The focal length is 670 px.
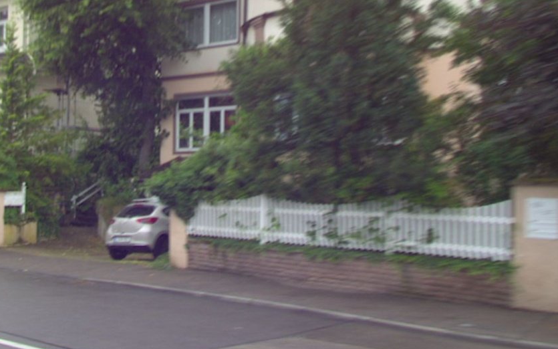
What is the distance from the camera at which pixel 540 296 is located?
10046 millimetres

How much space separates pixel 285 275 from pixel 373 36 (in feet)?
14.5

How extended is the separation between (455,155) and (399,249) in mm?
2958

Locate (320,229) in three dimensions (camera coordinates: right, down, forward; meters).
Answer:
(0.68, 0.95, 12.17)

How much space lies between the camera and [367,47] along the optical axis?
10.9 meters

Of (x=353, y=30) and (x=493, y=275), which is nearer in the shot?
(x=493, y=275)

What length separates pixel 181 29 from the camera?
23359mm

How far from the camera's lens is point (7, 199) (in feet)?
59.0

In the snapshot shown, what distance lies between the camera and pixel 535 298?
10083mm

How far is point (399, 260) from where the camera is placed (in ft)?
36.7

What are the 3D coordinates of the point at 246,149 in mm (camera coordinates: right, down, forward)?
(-727, -533, 14731)

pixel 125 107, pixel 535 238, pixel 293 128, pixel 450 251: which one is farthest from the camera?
pixel 125 107

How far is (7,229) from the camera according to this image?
17904mm

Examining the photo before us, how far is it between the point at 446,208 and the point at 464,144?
337 cm

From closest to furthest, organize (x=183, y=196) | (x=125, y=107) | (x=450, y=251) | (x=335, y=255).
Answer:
(x=450, y=251), (x=335, y=255), (x=183, y=196), (x=125, y=107)

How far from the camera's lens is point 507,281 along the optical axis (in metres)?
10.2

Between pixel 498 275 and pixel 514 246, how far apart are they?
465 mm

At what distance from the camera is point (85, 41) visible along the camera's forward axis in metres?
19.8

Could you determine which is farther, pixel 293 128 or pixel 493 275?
pixel 293 128

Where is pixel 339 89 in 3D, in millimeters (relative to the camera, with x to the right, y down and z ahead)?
(904, -1301, 10868)

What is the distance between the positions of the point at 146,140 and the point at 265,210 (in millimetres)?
11263

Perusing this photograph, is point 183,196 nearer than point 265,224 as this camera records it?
No

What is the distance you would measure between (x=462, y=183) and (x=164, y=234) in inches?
305
